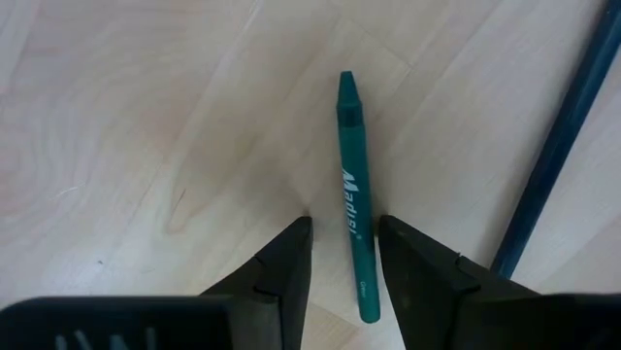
(1) Which horizontal and vertical shift centers the end effector on the green pen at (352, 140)?
Options: right: 0.0 inches and down: 1.4 inches | right: 0.0 inches and up: 1.4 inches
Solution: right: 0.0 inches and up: 1.4 inches
